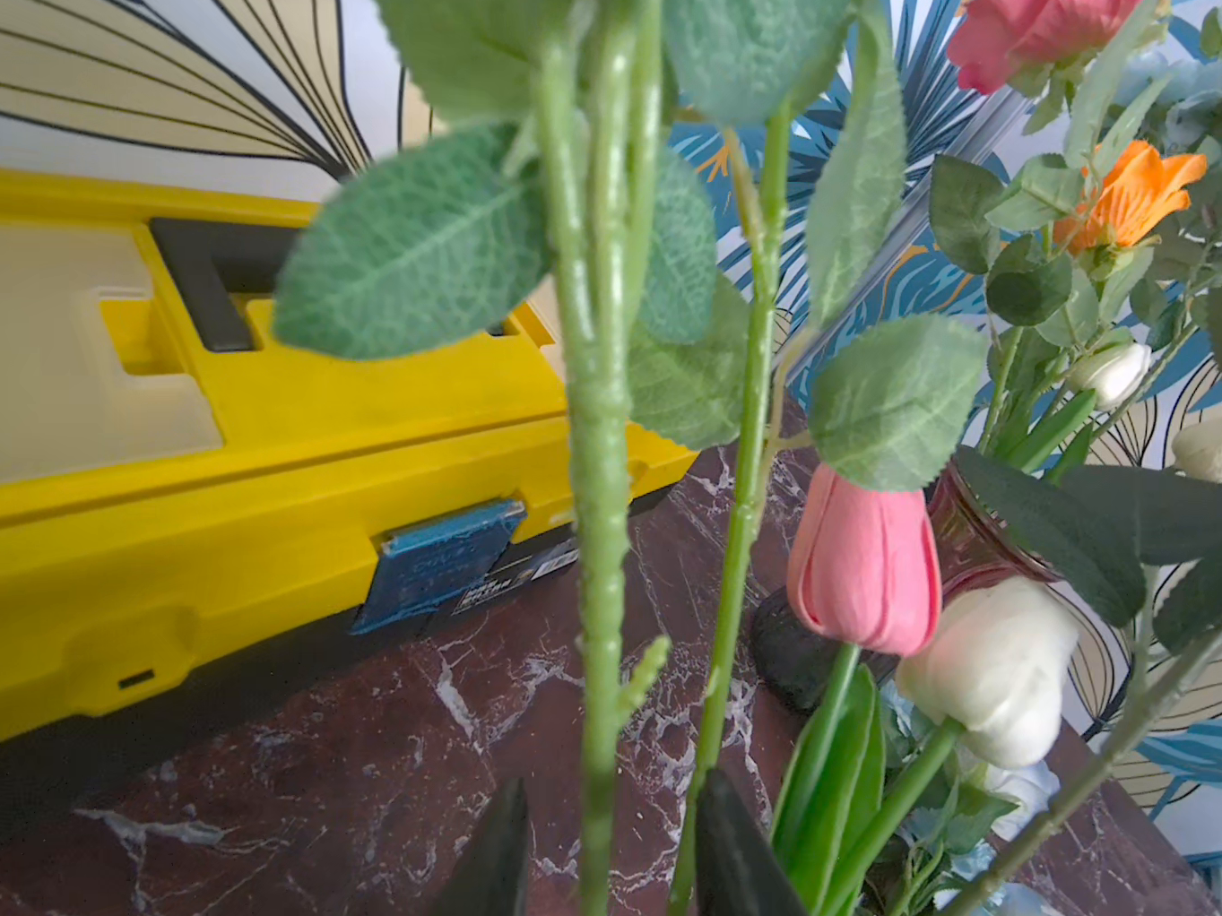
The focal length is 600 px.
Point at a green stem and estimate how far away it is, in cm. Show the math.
Pixel: (922, 770)
Endpoints: (827, 907), (953, 720)
Span in the image = √((953 − 827)² + (907 − 720)²) = 225 px
Physical span ≈ 5.1 cm
Distance = focal length × physical span / span in the image = 600 × 5.1 / 225 = 13.6 cm
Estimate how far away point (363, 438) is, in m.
0.21
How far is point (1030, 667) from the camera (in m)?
0.14
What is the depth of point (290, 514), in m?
0.18
